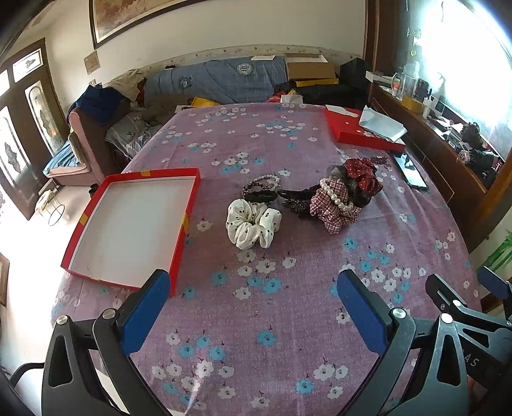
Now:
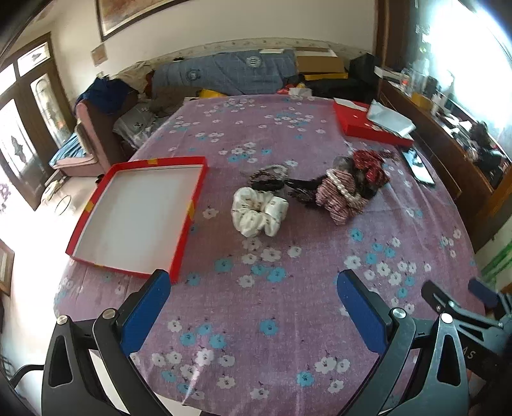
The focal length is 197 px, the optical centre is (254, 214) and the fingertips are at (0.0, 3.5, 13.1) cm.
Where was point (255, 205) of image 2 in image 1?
[249, 217]
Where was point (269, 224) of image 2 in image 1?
[263, 236]
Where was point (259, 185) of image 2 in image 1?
[252, 197]
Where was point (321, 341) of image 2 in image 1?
[318, 350]
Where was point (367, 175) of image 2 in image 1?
[360, 184]
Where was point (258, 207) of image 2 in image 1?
[252, 219]
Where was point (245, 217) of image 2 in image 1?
[239, 229]
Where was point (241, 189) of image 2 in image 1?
[235, 201]
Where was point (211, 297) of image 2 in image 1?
[208, 310]
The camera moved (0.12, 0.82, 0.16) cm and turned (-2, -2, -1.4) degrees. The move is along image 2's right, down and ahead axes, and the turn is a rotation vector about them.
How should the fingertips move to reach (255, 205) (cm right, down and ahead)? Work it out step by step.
Same point in image 1: (249, 217)
Lens distortion: small
Corrected for the turn = (249, 217) rotated by (2, 2, 1.4) degrees = (256, 210)
Parallax in y = 210 - 205 = 5 px, too small to triangulate
Depth ~ 31.6 cm
Right of the camera ~ 0.1 cm
Down from the camera ~ -1.3 cm
Offset = (right, down, depth) - fingertips = (0.1, -1.3, 31.6) - (0.0, 3.5, 13.1) = (0.1, -4.8, 18.5) cm
Would the fingertips close on that exact spot? no
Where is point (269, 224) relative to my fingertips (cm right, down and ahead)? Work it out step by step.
Same point in image 1: (263, 236)
Lens distortion: small
Corrected for the turn = (263, 236) rotated by (2, 2, 1.4) degrees = (269, 229)
Parallax in y = 229 - 224 = 5 px, too small to triangulate
Depth ~ 27.9 cm
Right of the camera = (x - centre x) * depth / focal length = (269 - 254) * 27.9 / 197 = 2.1 cm
Down from the camera = (y - centre y) * depth / focal length = (224 - 214) * 27.9 / 197 = 1.4 cm
Offset = (right, down, depth) - fingertips = (2.1, 1.4, 27.9) - (0.0, 3.5, 13.1) = (2.1, -2.1, 14.8) cm
Would the fingertips close on that exact spot? no
